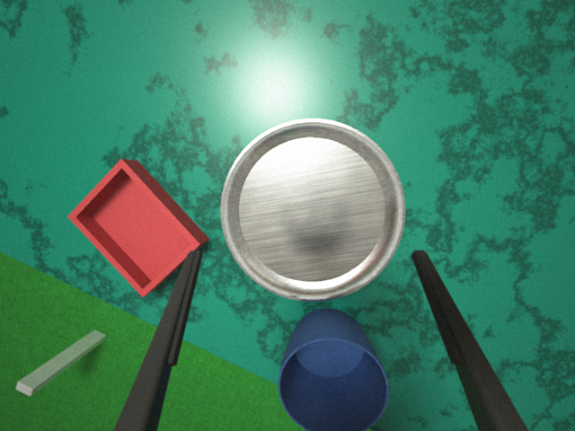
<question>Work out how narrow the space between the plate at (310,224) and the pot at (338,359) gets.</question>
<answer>14 mm.</answer>
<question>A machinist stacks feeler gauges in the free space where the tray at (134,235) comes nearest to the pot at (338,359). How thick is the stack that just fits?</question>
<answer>138 mm.</answer>
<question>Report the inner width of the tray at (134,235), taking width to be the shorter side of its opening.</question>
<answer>80 mm.</answer>
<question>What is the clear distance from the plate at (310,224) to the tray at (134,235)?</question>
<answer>26 mm.</answer>
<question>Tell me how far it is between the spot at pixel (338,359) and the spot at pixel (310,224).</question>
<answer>164 mm.</answer>
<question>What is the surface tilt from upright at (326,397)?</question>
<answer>7°.</answer>
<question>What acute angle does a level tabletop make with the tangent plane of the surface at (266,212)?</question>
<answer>0°.</answer>
